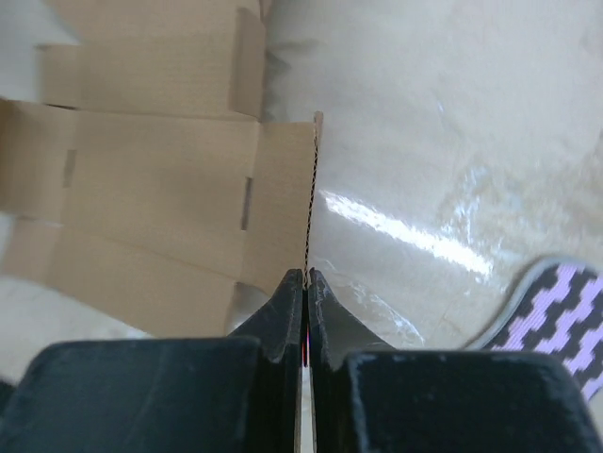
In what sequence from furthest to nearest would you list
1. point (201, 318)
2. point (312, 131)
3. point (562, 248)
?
point (562, 248)
point (201, 318)
point (312, 131)

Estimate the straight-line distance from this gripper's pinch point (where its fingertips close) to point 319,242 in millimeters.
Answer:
129

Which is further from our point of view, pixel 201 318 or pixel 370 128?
pixel 370 128

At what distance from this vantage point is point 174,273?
0.23 meters

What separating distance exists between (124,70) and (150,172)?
7.3cm

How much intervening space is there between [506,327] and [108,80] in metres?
0.33

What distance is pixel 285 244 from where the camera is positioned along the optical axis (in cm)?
19.1

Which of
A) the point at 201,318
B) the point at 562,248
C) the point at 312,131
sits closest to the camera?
the point at 312,131

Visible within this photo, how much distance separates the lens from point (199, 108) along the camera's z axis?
22.4 centimetres

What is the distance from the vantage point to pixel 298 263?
0.18m

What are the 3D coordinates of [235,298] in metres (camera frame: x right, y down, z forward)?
(-0.043, 0.038, 0.215)

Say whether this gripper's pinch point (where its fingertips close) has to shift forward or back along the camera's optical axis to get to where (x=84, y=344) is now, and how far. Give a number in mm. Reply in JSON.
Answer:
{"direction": "back", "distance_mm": 116}

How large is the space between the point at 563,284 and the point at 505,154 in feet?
0.33

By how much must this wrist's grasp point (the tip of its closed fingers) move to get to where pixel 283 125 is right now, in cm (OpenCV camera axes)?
(-1.2, -7.4, 4.6)

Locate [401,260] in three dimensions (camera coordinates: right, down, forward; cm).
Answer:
(6.9, 2.1, 27.4)

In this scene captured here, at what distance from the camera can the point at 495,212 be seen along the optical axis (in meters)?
0.27

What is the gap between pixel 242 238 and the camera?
213 mm

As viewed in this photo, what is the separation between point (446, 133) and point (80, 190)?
0.904ft

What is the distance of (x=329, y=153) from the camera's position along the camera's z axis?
0.28 metres

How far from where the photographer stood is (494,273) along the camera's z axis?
269mm

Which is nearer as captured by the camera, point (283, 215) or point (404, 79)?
point (283, 215)

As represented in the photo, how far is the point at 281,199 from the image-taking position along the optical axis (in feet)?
0.63

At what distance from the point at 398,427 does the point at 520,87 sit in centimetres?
31.5

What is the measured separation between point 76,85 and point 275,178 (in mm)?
193

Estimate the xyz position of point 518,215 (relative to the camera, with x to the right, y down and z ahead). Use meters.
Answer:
(0.154, -0.012, 0.270)

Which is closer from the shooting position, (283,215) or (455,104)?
(283,215)

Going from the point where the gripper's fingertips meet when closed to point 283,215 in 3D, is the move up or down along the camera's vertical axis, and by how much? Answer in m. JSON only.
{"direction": "up", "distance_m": 0.026}
